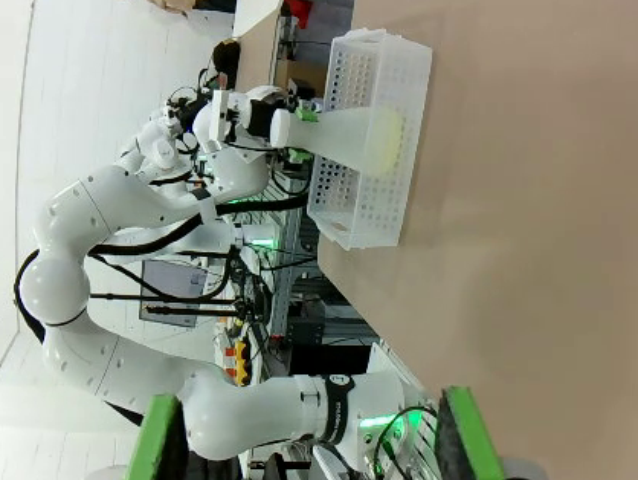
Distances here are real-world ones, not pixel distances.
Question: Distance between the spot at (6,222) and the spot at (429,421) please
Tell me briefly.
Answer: That's roughly 375.3 centimetres.

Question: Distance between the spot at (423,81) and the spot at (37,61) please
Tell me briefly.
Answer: That's roughly 362.4 centimetres.

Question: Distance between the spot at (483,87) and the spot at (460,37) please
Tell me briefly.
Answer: That's roughly 8.7 centimetres.

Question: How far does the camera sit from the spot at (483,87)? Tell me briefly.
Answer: About 57.0 centimetres.

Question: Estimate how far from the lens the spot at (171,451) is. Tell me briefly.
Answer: Approximately 11.9 centimetres.

